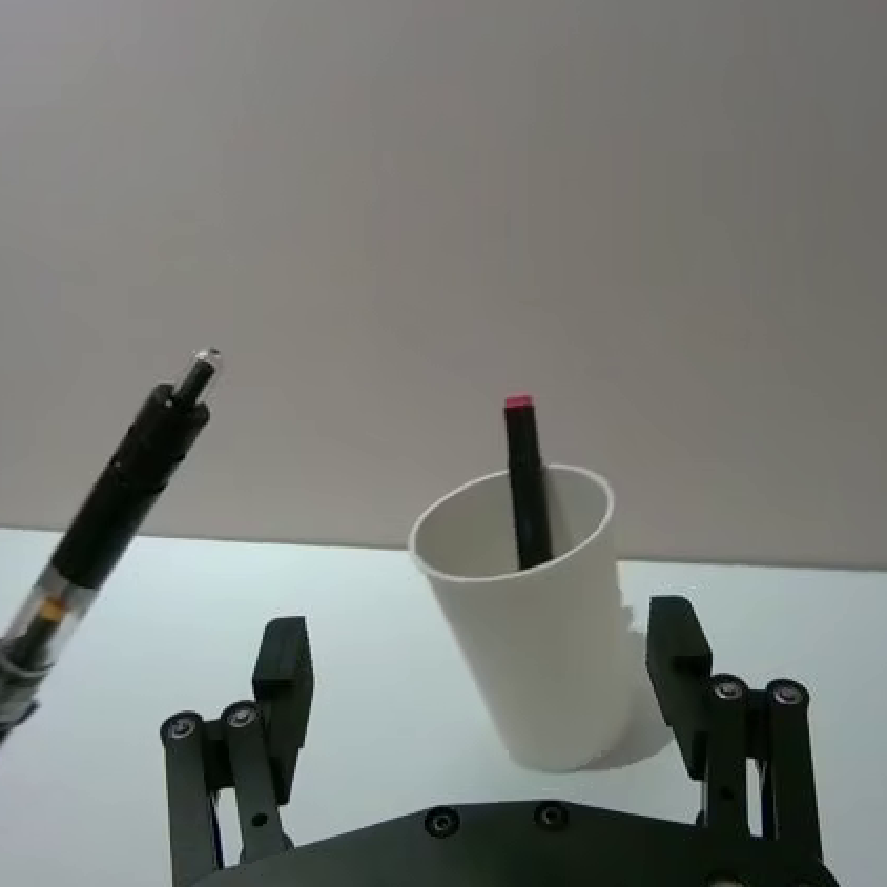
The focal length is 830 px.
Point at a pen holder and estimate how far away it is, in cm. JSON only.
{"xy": [541, 633], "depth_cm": 31.2}
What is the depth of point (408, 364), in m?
0.500
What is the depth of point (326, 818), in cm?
37.1
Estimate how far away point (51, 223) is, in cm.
57.7
